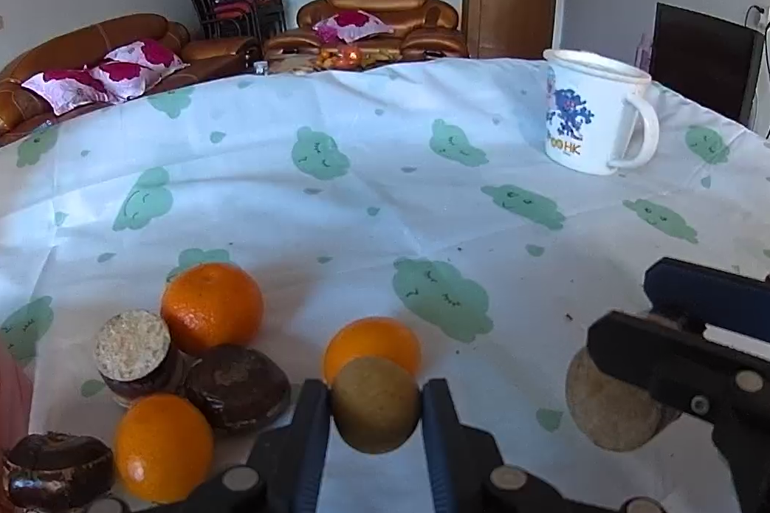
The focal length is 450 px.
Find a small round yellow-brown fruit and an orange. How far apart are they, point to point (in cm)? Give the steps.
Small round yellow-brown fruit: at (373, 392), depth ≈ 11.2 cm
Orange: at (164, 445), depth ≈ 12.7 cm
Gap in the image plane ≈ 7.2 cm
Depth gap = 12.7 − 11.2 = 1.5 cm
Total distance = √(gap in the image plane² + depth gap²) = √(7.2² + 1.5²) = 7.4 cm
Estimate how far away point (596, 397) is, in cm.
12.0
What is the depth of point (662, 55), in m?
1.463
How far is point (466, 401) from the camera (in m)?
0.176
